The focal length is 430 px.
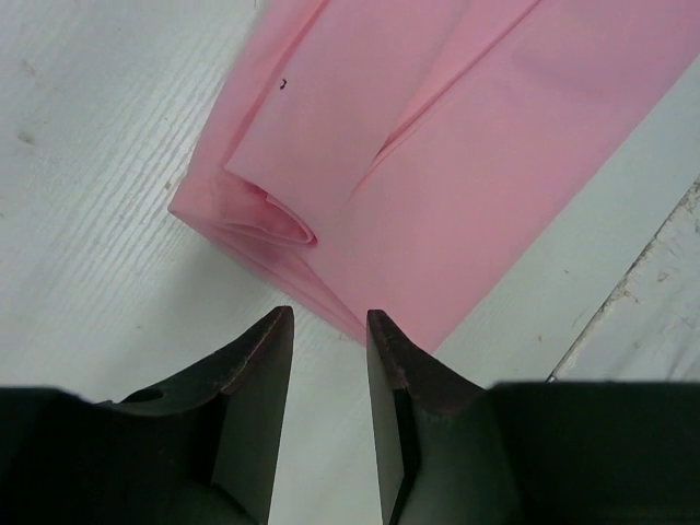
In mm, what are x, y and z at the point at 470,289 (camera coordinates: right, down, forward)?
(77, 12, 263)

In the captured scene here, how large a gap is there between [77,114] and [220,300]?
111 mm

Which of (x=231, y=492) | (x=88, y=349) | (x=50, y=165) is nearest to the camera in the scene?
(x=231, y=492)

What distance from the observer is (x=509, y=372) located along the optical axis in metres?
0.284

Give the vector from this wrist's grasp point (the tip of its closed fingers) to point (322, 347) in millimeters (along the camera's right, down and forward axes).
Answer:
(-8, 28, 100)

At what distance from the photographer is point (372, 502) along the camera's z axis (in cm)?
28.2

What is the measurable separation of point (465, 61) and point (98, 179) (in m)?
0.199

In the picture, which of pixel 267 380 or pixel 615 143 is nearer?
pixel 267 380

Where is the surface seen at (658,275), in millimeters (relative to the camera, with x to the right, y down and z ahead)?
(219, 4, 295)

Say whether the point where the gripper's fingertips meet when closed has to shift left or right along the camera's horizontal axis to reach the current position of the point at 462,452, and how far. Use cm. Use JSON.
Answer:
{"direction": "right", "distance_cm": 1.8}

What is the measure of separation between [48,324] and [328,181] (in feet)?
0.524

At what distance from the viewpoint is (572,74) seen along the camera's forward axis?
9.70 inches

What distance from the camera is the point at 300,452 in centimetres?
26.1

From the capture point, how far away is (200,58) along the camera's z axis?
0.663 ft

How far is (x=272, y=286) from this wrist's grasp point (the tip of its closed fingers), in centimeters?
9.2

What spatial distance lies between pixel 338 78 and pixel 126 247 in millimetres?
138

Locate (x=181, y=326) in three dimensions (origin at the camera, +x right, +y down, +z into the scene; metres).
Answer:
(-0.088, 0.030, 0.228)

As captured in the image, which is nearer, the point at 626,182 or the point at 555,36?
the point at 555,36

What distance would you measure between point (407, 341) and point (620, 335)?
10.31 inches

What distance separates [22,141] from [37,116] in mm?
14

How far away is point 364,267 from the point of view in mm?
244

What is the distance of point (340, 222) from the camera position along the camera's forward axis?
23.6 cm

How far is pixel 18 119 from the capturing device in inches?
7.53

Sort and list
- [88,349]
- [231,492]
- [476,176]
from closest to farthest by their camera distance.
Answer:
1. [231,492]
2. [88,349]
3. [476,176]

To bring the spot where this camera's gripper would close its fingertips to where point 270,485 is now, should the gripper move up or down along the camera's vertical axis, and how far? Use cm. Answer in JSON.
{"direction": "down", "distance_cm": 4.5}

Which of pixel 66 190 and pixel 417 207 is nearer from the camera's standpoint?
pixel 66 190

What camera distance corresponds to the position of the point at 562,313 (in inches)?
11.16
